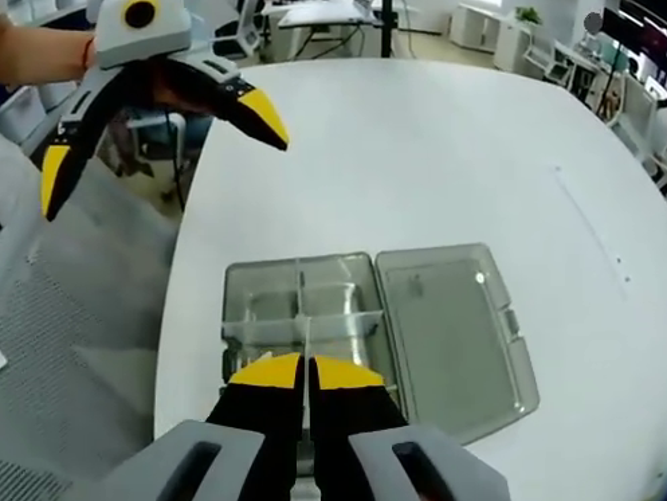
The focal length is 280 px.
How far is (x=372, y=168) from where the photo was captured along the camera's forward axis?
1.154ft

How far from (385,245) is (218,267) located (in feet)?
0.555

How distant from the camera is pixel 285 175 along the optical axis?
1.128 feet

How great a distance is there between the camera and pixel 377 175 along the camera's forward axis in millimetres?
344

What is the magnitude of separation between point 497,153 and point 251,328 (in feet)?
1.409

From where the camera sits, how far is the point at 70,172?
10.9 centimetres

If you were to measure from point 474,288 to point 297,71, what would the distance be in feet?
1.950

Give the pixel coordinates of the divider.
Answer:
(306, 341)

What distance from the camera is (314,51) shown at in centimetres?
243.5

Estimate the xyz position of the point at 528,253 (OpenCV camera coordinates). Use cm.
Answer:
(22.8, 0.8, 27.6)

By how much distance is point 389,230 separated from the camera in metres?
0.294

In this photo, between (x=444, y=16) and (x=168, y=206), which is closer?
(x=168, y=206)

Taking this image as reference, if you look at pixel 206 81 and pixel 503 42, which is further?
pixel 503 42

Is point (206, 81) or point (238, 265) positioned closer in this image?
point (206, 81)

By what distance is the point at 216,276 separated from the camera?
26.0 cm

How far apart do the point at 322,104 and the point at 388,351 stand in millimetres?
429

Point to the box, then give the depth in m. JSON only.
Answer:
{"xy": [266, 304], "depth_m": 0.244}

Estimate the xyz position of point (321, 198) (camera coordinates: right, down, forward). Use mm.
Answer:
(-14, -60, 321)

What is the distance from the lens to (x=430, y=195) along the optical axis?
32.5 cm
